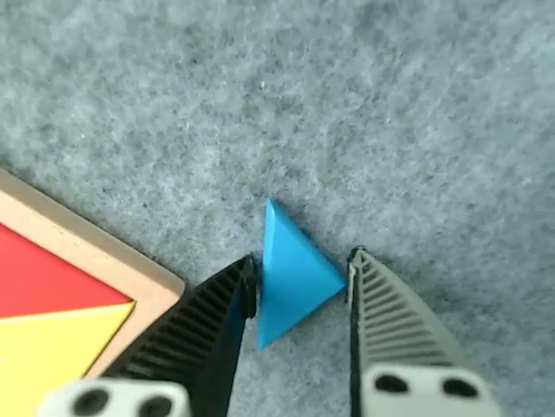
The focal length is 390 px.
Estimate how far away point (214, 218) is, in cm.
11.8
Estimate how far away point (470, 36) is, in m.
0.096
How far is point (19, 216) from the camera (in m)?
0.110
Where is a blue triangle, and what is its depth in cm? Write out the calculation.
Position in the image: (290, 282)
Opposite edges: (263, 273), (343, 279)
Size in the image = √((343 − 263)² + (279 − 273)²) = 80 px
Physical size ≈ 2.4 cm
Depth = focal length × physical size / size in the image = 390 × 2.4 / 80 = 11.7 cm
